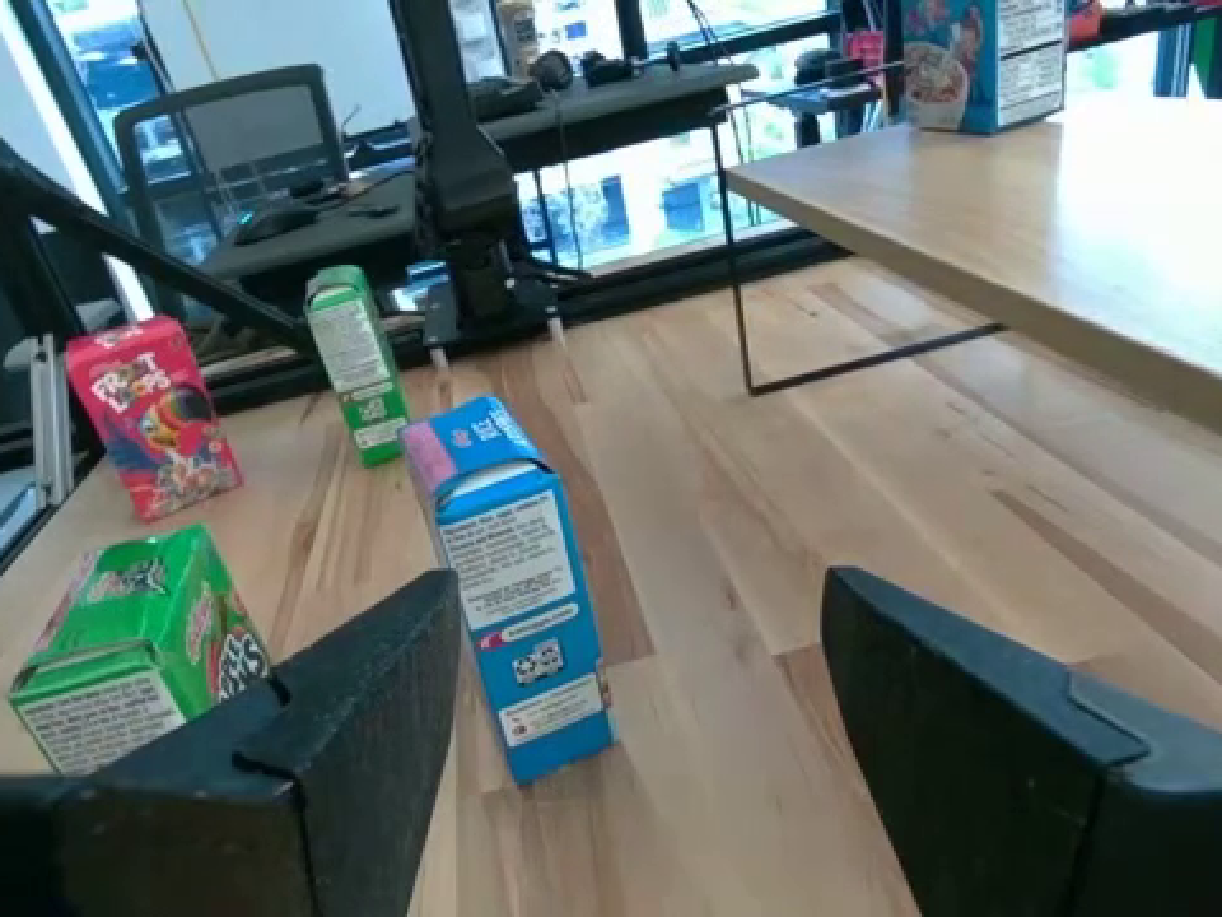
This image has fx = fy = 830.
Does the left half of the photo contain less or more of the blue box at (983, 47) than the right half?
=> less
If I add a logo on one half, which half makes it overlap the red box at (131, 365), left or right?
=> left
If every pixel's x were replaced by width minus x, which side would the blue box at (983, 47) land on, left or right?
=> left
